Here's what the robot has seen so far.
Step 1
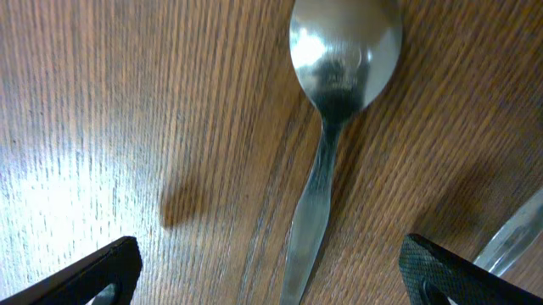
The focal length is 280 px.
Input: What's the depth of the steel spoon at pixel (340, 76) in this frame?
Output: approximately 0.071 m
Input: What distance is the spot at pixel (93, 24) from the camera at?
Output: approximately 0.080 m
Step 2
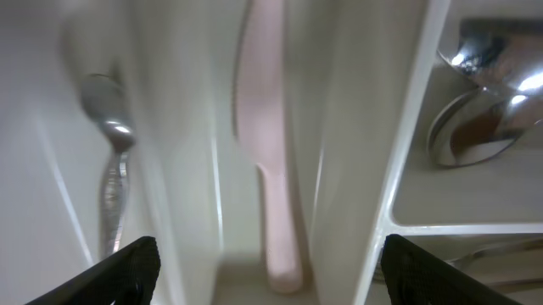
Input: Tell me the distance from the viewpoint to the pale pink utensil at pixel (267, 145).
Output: approximately 0.135 m
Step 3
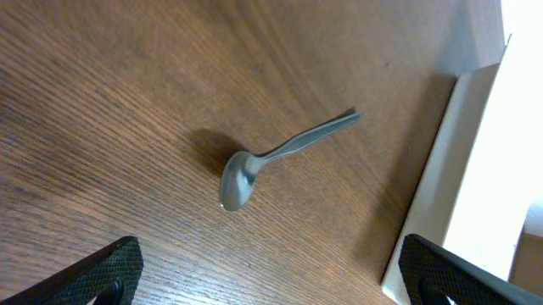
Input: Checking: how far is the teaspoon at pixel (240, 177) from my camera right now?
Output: approximately 0.139 m
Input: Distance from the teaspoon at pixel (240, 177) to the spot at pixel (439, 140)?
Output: approximately 0.268 m
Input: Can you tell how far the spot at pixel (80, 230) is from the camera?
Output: approximately 0.107 m
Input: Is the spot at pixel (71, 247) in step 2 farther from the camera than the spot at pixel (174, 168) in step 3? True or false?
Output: true
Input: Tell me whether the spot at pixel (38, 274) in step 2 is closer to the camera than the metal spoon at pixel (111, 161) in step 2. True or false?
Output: false
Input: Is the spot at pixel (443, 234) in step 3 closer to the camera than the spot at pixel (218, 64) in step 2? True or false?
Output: false
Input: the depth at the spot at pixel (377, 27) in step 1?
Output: approximately 0.068 m
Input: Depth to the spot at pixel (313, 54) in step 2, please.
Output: approximately 0.117 m
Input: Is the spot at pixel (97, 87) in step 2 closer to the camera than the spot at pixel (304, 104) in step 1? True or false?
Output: false
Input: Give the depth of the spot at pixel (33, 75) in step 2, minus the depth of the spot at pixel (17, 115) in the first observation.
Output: 0.023 m
